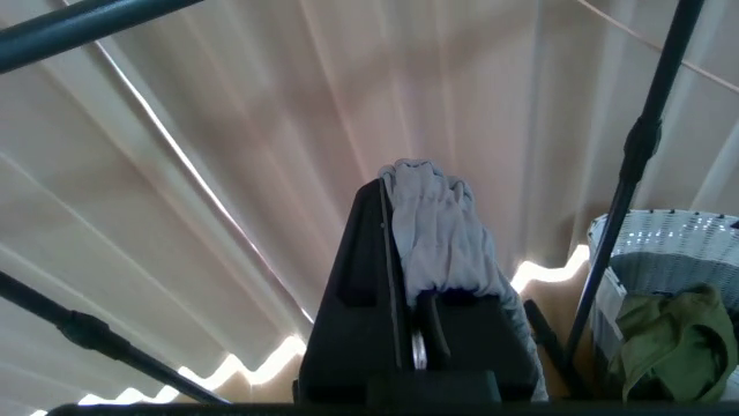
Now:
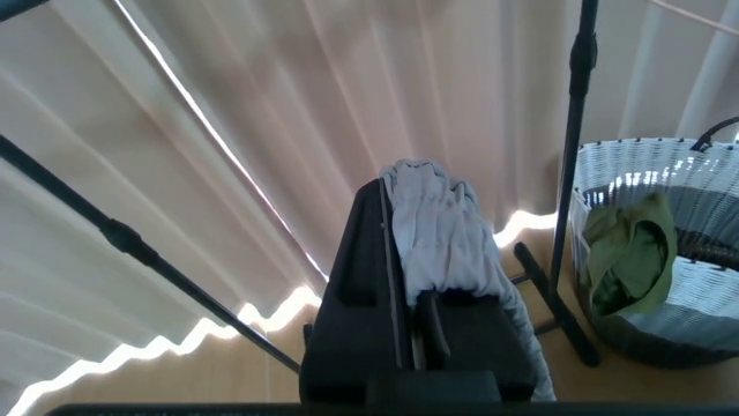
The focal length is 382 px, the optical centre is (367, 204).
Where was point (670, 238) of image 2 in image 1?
[730, 348]
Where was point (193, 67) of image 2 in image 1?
[185, 118]
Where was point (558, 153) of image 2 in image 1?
[575, 211]
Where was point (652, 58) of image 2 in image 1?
[683, 121]
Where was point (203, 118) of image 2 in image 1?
[194, 172]
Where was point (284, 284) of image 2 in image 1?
[273, 334]
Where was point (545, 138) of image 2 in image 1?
[564, 195]
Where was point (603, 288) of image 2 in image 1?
[638, 384]
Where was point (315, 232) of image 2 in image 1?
[312, 285]
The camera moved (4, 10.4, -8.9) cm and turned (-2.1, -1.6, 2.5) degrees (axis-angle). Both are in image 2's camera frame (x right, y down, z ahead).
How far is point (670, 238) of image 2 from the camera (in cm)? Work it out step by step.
In image 1: (730, 348)
Lens distortion: small
Corrected for the turn = (730, 348) rotated by (2.1, 1.6, -2.5) degrees = (752, 320)
Parallax in x = 752 - 670 = 82 px
Pixels from centre = 752 - 367 = 385 px
Depth = (focal length × move right - pixels from centre × move ahead) / parallax = (382 × 4 - 385 × (-8.9)) / 82 = (1528 - (-3426.5)) / 82 = 4954.5 / 82 = 60.4 cm
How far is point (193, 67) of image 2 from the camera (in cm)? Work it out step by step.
In image 1: (185, 118)
Lens distortion: small
Corrected for the turn = (185, 118) rotated by (2.1, 1.6, -2.5) degrees = (193, 112)
Parallax in y = 112 - 67 = 45 px
Pixels from centre = 112 - 204 = -92 px
Depth = (focal length × move down - pixels from centre × move ahead) / parallax = (382 × 10.4 - (-92) × (-8.9)) / 45 = (3972.8 - 818.8) / 45 = 3154 / 45 = 70.1 cm
